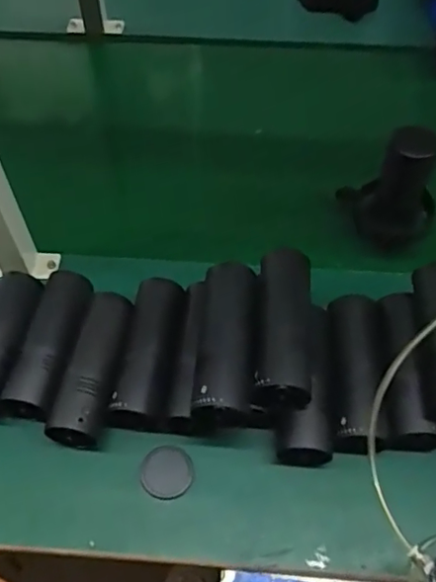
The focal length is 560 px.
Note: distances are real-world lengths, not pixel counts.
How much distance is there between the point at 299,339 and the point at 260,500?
6.48 inches

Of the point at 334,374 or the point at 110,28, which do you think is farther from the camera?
the point at 110,28

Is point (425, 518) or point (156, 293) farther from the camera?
point (156, 293)

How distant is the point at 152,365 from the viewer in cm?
57.3

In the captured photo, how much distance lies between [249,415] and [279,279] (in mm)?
144

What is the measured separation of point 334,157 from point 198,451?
48.3 centimetres

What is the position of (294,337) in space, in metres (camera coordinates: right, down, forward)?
(0.072, 0.044, 0.530)

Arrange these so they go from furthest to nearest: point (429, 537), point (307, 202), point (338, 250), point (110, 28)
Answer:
point (110, 28) → point (307, 202) → point (338, 250) → point (429, 537)

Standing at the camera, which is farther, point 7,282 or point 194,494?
point 7,282

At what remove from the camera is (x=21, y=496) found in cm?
56.4

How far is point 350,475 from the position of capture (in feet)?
1.821

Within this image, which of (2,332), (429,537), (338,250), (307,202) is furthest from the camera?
(307,202)

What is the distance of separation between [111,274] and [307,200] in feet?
1.099

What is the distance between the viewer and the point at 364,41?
1.130 m

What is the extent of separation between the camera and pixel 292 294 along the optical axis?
566mm

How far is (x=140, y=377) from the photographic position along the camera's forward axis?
1.853 ft

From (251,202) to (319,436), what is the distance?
47.2 centimetres

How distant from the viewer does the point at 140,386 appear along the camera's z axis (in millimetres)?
559

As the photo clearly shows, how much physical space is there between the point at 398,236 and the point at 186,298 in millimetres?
293

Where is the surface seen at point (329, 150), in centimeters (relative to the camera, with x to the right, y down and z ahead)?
(16.5, -20.7, 82.7)

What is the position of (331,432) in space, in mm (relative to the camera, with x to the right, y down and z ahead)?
(110, 137, 542)

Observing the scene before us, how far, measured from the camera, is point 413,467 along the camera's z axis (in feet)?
1.846

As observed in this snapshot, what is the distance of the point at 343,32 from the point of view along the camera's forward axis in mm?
1113
